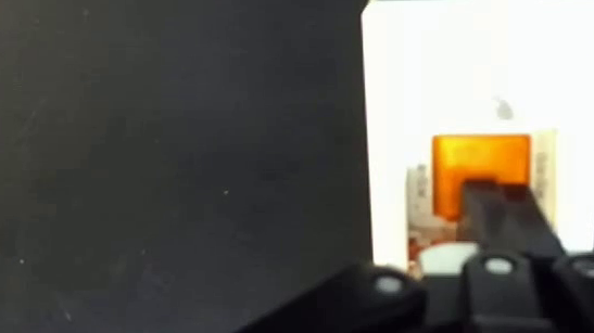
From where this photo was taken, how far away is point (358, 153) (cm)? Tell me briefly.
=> The distance between the lens and point (358, 153) is 21.7 cm.
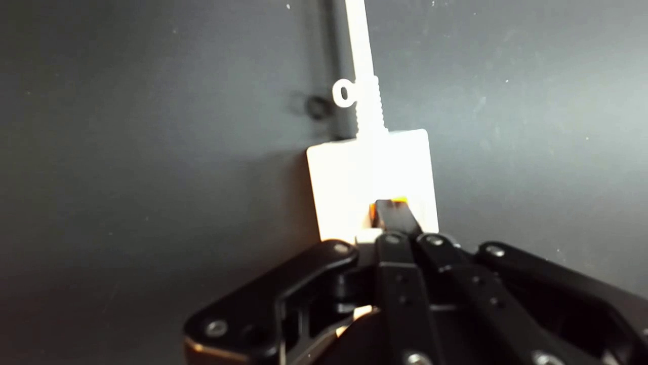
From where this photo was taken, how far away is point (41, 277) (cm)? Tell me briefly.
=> The distance between the lens and point (41, 277) is 14.6 cm.
